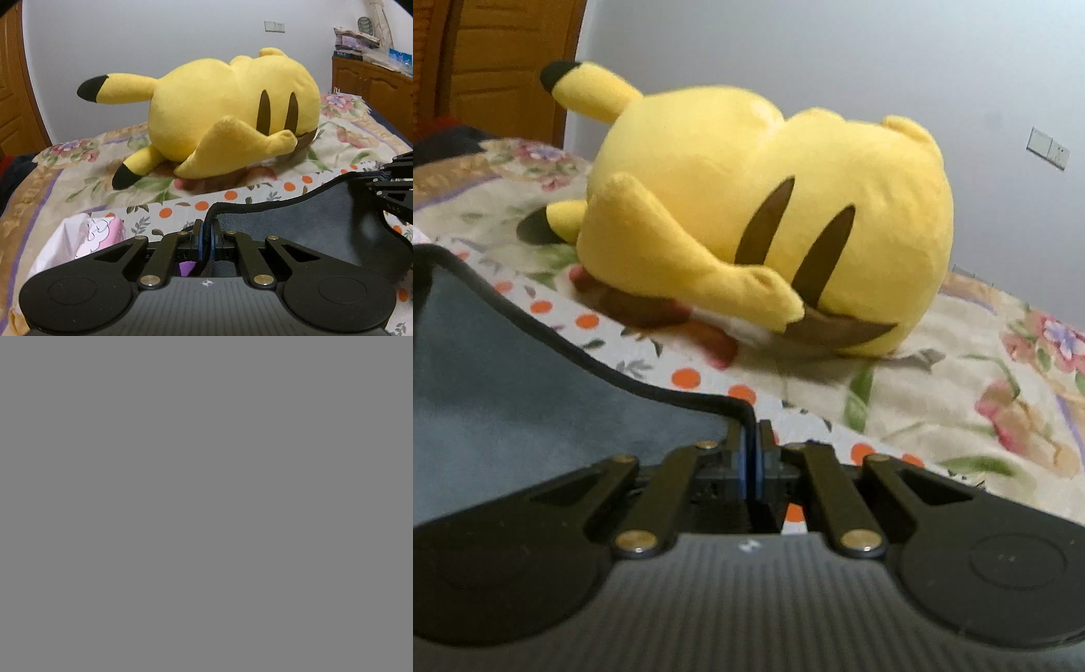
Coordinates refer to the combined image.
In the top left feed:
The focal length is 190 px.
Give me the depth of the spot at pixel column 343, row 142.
436 millimeters or so.

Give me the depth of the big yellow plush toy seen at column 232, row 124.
253 millimeters or so.

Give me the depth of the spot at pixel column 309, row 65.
1259 millimeters or so.

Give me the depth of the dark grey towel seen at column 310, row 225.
212 millimeters or so.

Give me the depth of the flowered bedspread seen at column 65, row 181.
412 millimeters or so.

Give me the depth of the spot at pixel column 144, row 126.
652 millimeters or so.

